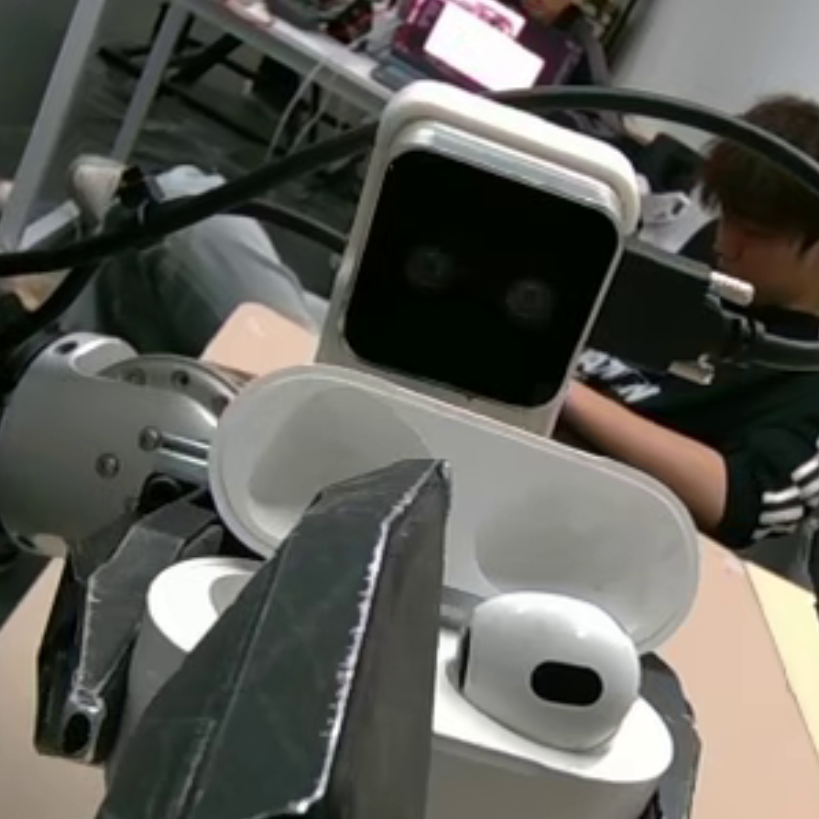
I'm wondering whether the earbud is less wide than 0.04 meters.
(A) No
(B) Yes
(B)
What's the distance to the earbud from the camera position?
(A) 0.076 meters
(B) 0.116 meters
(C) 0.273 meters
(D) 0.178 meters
(B)
